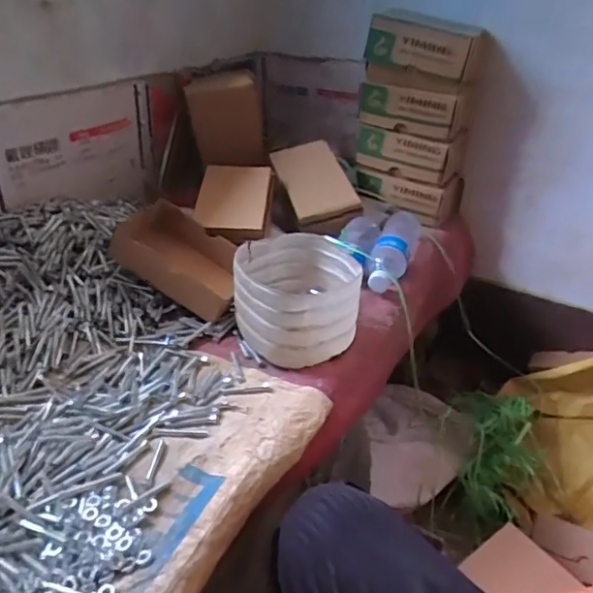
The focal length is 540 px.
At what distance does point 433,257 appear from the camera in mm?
1067

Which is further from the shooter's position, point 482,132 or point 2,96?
point 482,132

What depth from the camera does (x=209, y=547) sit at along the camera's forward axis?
1.611 feet

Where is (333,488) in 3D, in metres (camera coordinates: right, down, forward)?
(0.036, 0.185, 0.518)

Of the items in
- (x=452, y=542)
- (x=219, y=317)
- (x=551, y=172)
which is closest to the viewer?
(x=219, y=317)

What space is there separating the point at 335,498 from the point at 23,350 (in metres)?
0.451

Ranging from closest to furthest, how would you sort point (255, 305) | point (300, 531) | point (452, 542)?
point (300, 531), point (255, 305), point (452, 542)

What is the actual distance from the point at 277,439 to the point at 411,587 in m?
0.215

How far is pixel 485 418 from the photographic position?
3.523 feet

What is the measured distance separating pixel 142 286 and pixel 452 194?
0.696 meters

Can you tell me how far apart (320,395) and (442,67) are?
26.47 inches

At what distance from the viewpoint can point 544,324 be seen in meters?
1.213

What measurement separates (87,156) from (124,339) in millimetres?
394

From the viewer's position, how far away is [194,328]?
0.765 m

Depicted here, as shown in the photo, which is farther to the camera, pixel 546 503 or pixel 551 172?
pixel 551 172

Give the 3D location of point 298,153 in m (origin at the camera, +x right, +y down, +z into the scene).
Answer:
(0.005, -0.307, 1.156)

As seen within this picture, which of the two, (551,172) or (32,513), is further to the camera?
(551,172)

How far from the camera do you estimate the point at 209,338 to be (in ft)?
2.504

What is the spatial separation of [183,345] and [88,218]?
0.960 feet

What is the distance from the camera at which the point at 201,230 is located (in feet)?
2.820

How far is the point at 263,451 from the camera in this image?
22.99 inches

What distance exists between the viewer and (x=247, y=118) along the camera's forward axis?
43.65 inches

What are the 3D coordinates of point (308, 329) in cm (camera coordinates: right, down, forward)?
(1.5, 4.2, 67.5)
